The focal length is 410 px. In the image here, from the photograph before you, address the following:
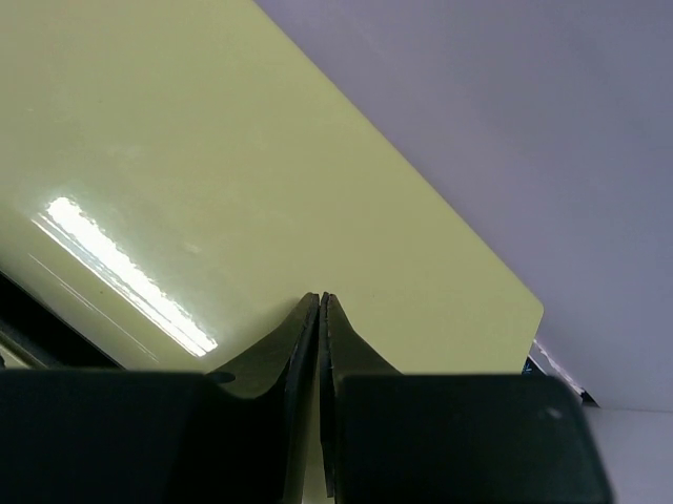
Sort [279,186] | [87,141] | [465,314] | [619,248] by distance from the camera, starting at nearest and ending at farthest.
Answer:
[87,141]
[279,186]
[465,314]
[619,248]

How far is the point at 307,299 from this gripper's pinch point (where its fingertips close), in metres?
0.01

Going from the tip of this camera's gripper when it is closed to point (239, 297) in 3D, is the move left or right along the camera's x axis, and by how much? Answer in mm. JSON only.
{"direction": "left", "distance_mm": 27}

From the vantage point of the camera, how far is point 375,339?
16.0 cm

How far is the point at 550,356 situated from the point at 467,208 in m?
0.24

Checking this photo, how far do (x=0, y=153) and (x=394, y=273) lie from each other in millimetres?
138

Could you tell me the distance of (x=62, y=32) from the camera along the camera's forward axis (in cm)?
13.4

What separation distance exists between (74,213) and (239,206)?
0.05 meters

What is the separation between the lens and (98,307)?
12.3cm

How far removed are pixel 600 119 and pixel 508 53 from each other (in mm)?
86

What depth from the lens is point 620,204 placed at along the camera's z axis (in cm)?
34.1

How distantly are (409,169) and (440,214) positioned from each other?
0.03 metres

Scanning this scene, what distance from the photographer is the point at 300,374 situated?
79mm

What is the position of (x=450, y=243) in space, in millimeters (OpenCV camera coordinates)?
(52, -7, 190)

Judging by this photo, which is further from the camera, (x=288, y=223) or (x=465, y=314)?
(x=465, y=314)

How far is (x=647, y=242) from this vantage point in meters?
0.35

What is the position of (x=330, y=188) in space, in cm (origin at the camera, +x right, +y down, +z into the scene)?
(-0.2, -2.8, 16.7)

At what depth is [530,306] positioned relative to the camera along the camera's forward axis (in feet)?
0.67

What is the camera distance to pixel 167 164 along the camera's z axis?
14.0cm

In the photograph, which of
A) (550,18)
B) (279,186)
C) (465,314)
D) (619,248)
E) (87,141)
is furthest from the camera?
(619,248)

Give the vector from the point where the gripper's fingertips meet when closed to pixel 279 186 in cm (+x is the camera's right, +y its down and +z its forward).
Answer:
(-1.6, -4.4, 0.7)

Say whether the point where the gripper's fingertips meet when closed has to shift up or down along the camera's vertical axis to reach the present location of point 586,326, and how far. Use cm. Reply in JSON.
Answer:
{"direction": "down", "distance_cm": 5.9}

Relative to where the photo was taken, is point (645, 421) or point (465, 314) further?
point (645, 421)

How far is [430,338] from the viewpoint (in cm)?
17.1

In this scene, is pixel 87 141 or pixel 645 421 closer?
pixel 87 141

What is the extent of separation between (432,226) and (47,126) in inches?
5.85

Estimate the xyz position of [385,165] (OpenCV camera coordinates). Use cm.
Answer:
(2.2, -4.1, 18.3)
